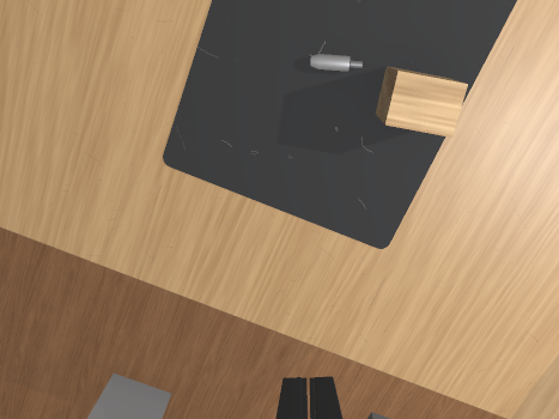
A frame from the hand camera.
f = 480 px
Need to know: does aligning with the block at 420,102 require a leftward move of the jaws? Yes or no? No.
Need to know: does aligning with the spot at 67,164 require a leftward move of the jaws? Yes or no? Yes.
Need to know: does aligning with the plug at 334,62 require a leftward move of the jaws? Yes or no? No.
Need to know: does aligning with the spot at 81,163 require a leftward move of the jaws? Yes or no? Yes.
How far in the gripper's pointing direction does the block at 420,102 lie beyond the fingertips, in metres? About 0.220 metres.
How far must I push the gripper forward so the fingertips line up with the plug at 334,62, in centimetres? About 26.5 centimetres.
